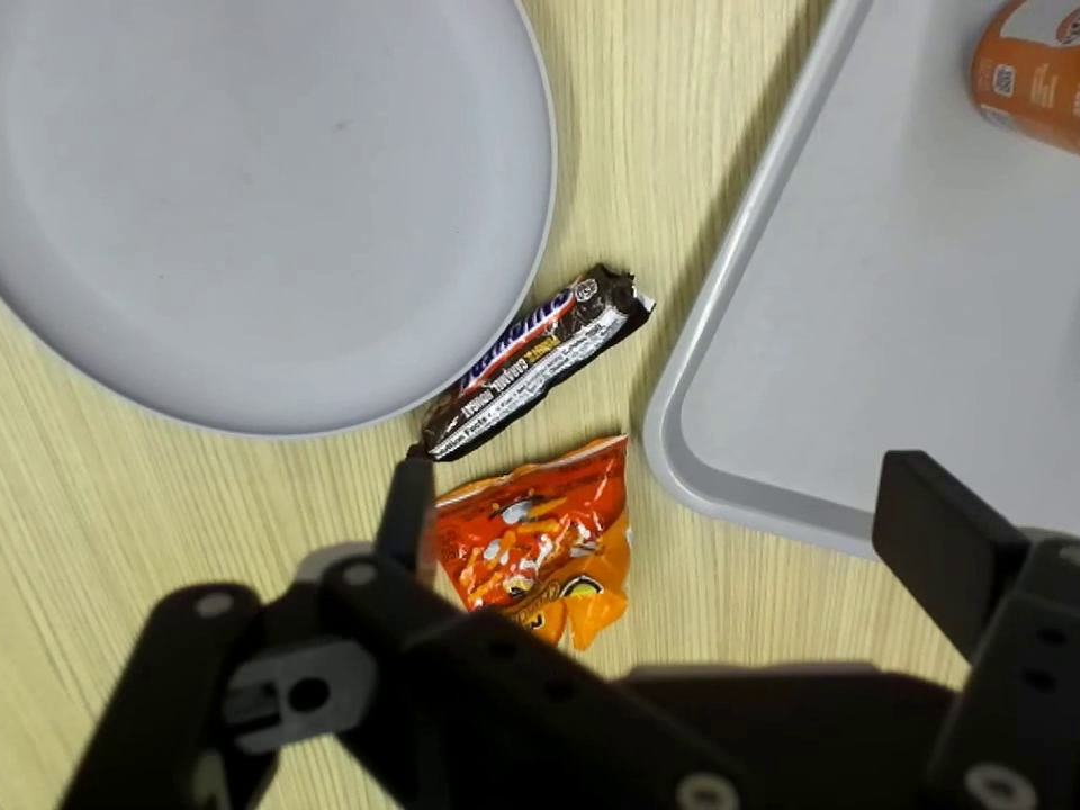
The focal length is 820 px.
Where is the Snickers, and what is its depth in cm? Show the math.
Position in the image: (540, 366)
Edge pixels: (420, 444), (633, 283)
Apparent size = √((633 − 420)² + (444 − 283)²) = 267 px
Actual size ≈ 12.5 cm
Distance = focal length × actual size / apparent size = 820 × 12.5 / 267 = 38.4 cm
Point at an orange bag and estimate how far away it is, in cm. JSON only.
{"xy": [551, 533], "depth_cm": 40.2}
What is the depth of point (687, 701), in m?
0.089
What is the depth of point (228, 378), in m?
0.403
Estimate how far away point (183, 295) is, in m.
0.384
